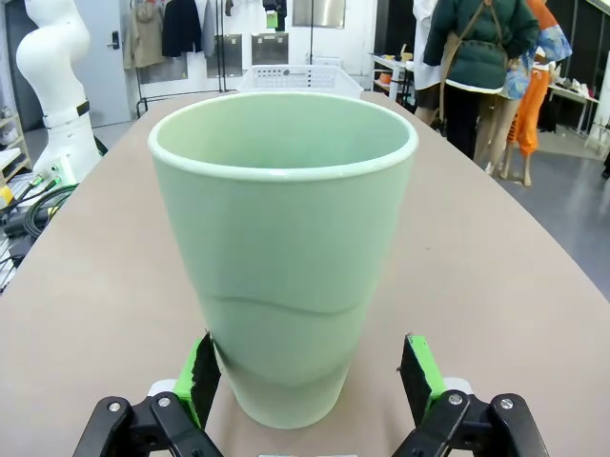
**From where this photo was taken, how far away is the spot at (213, 38)? Reply in plain English.**
Maybe 3.07 m.

**camera to the spot at (111, 242) distance pls
Reply in plain English.**
The depth is 0.31 m.

**How far does the camera sit from the spot at (426, 311)? Reply in plain English.**
The spot at (426, 311) sits about 0.25 m away.

**How far do you reckon the spot at (498, 106) is from the spot at (111, 242)? Reply in plain English.**
Around 2.20 m.

**Please estimate how far the spot at (426, 311) lies from the spot at (516, 64). Reply in plain English.**
About 2.03 m apart.

**How far does the camera sit from the spot at (498, 106)? Reply in plain English.**
About 1.80 m from the camera.

**depth from camera for the spot at (148, 29)
Reply in plain English.**
2.86 m.

